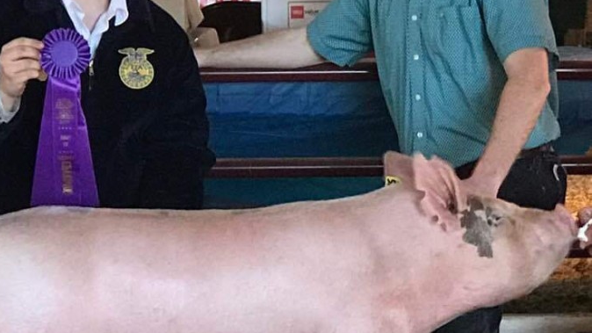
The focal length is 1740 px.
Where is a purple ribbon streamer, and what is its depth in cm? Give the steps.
Pixel: (64, 126)
Endpoints: (64, 28), (64, 204)
Size in pixels = 204 - 28 = 176 px
Actual size ≈ 29.0 cm
Distance from the camera = focal length · actual size / size in pixels = 1740 · 29.0 / 176 = 286.7 cm
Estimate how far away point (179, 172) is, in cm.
309.0
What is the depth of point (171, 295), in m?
2.56
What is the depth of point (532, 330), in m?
3.71
